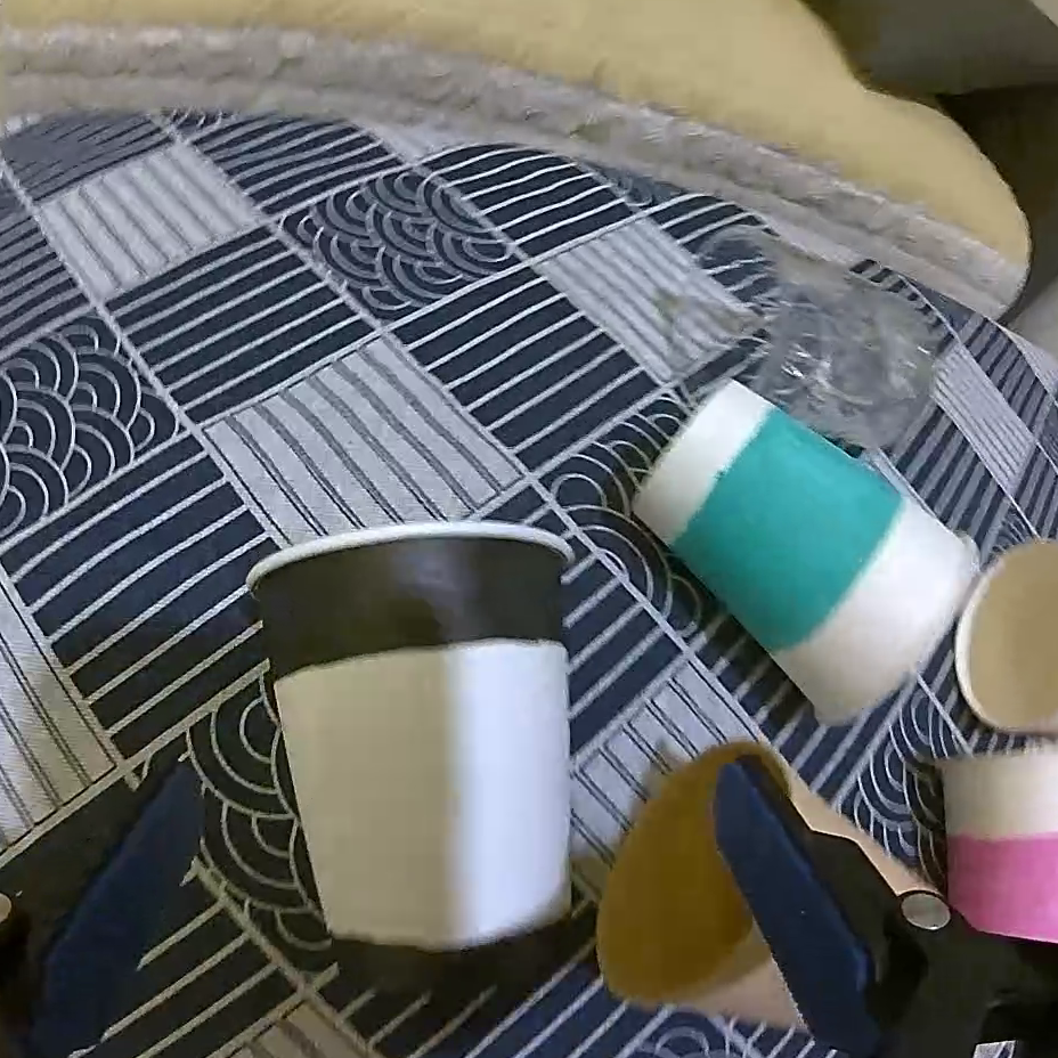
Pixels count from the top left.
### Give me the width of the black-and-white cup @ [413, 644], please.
5.8cm

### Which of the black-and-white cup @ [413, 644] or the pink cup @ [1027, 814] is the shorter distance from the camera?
The black-and-white cup

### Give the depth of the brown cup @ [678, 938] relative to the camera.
14.6cm

